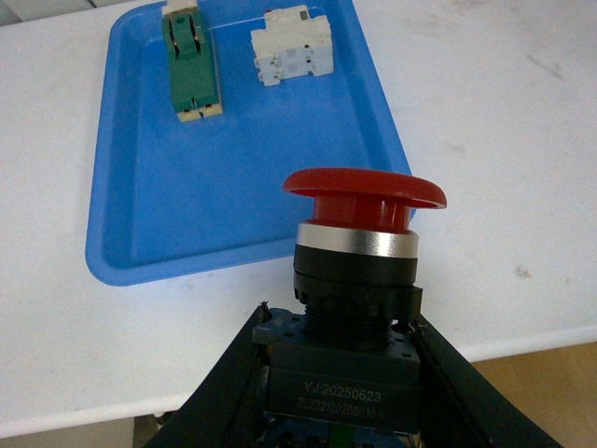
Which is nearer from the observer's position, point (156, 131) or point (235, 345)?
point (235, 345)

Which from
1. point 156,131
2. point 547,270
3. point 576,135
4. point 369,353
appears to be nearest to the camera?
point 369,353

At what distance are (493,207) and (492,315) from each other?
0.09 meters

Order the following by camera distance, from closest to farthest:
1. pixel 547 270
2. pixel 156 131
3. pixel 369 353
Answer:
pixel 369 353, pixel 547 270, pixel 156 131

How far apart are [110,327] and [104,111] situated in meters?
0.20

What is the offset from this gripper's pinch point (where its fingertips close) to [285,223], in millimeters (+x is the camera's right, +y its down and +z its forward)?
(-19, -26, 211)

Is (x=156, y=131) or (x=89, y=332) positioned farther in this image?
(x=156, y=131)

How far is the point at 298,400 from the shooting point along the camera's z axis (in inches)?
2.89

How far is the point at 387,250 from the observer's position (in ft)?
0.25

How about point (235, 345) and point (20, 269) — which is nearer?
point (235, 345)

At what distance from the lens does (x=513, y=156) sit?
1.041 ft

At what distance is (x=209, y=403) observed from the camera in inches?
2.56

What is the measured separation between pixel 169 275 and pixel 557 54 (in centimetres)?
41.1

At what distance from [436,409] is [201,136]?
0.34 metres

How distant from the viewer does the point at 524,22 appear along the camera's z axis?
0.38 m

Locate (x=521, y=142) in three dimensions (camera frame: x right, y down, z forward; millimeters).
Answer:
(195, -76, 322)

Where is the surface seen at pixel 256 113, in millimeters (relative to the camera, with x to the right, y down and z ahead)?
(-41, -114, 367)

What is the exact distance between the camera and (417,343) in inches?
3.32

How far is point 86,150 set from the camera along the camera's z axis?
37.7 cm

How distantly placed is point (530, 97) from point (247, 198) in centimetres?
27.5

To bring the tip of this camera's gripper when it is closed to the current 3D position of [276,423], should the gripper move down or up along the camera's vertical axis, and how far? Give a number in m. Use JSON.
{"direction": "down", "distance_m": 0.018}

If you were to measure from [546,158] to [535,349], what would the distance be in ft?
0.53

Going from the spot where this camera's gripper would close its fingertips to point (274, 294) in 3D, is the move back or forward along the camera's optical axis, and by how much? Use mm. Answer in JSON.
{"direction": "forward", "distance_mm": 188}

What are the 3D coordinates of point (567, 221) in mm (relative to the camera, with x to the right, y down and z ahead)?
(210, -6, 288)

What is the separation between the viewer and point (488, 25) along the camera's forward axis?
384mm

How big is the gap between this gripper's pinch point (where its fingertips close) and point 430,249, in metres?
0.21

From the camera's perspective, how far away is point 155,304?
0.30 m
